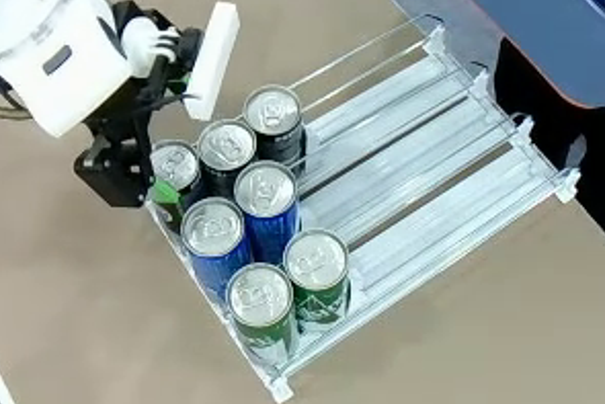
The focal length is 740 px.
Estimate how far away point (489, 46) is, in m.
1.953
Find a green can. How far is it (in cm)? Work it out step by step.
Position in the image: (314, 255)
Opposite edges: (291, 282), (346, 278)
Span in the image = √((346 - 291)² + (282 - 278)²) = 55 px
Real span ≈ 4.3 cm
Distance from the camera = focal length × real span / span in the image = 740 × 4.3 / 55 = 57.9 cm
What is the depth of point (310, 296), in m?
0.584
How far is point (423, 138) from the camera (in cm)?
78.4
